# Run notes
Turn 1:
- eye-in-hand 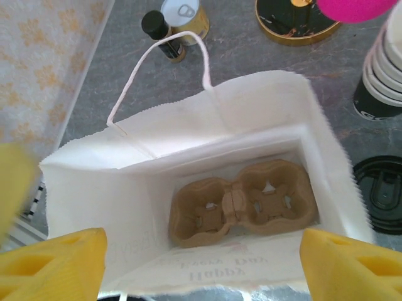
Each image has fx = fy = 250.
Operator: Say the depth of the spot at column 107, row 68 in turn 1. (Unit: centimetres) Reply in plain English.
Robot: In camera coordinates, the spot at column 107, row 68 in turn 1 has a depth of 54.7 centimeters.
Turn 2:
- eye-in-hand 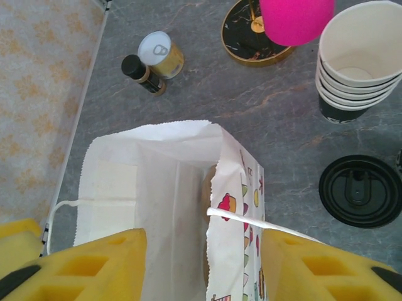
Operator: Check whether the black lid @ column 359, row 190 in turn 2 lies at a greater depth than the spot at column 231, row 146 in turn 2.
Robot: Yes
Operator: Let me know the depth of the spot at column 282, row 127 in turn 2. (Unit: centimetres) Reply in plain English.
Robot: The z-distance from the camera to the spot at column 282, row 127 in turn 2 is 42.6 centimeters.
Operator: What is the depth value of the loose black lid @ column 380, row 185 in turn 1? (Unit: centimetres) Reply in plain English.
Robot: The loose black lid @ column 380, row 185 in turn 1 appears at a camera distance of 29.5 centimeters.
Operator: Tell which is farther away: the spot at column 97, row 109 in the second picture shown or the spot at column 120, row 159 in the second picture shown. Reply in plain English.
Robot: Checking the spot at column 97, row 109 in the second picture shown against the spot at column 120, row 159 in the second picture shown, the farther from the camera turns out to be the spot at column 97, row 109 in the second picture shown.
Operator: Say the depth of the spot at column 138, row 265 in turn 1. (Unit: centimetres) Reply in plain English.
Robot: From the lens, the spot at column 138, row 265 in turn 1 is about 27.7 centimeters away.
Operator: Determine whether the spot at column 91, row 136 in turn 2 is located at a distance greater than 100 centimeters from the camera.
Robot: No
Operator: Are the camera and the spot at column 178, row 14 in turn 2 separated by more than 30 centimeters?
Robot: Yes
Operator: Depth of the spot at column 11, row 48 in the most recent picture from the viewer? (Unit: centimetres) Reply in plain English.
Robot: The depth of the spot at column 11, row 48 in the most recent picture is 52.3 centimeters.
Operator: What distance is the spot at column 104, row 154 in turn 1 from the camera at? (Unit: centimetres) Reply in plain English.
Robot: The depth at the spot at column 104, row 154 in turn 1 is 21.2 centimeters.
